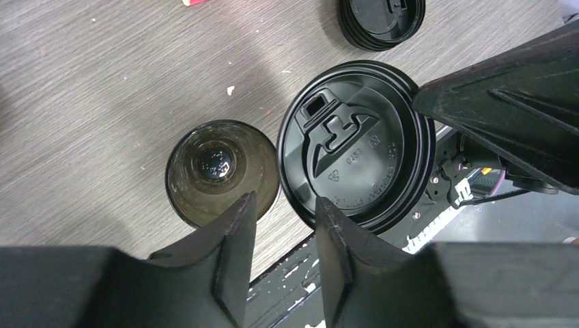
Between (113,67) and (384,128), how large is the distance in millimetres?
248

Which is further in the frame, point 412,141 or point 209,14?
point 209,14

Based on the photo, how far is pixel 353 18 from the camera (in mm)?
306

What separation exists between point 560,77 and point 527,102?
0.045 feet

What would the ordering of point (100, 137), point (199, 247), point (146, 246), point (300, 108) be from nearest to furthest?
point (199, 247), point (300, 108), point (100, 137), point (146, 246)

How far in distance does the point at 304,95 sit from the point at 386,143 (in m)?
0.053

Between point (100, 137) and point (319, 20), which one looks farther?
point (319, 20)

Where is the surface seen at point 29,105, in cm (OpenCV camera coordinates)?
(-22.2, -5.2, 25.0)

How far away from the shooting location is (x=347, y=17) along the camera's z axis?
0.311m

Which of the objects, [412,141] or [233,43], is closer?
[412,141]

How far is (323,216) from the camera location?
0.114 metres

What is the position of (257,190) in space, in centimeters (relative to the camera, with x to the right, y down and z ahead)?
(-2.8, 2.3, 26.8)

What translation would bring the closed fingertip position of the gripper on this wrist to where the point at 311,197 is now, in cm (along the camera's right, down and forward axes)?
(1.3, -0.2, -0.2)

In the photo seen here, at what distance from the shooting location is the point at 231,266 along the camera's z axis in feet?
0.285

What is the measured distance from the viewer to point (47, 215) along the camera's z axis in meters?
0.265

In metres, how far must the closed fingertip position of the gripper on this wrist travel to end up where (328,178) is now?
0.025

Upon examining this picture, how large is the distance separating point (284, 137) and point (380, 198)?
63mm

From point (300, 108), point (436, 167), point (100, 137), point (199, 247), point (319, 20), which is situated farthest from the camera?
point (436, 167)

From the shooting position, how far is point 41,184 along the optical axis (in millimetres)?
260

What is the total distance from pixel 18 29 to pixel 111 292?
313 millimetres

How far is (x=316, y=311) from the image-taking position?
0.376m

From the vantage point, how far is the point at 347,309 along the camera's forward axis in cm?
7.0

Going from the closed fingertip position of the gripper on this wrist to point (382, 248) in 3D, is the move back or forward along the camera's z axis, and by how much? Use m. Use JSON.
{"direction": "back", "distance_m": 0.069}

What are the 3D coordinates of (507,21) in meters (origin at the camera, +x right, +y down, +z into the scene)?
(0.318, -0.210, 0.425)

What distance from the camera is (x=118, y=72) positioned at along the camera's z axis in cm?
26.9

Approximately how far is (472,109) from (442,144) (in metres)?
0.286

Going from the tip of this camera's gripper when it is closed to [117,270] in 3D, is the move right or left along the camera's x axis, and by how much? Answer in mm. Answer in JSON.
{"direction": "left", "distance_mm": 19}
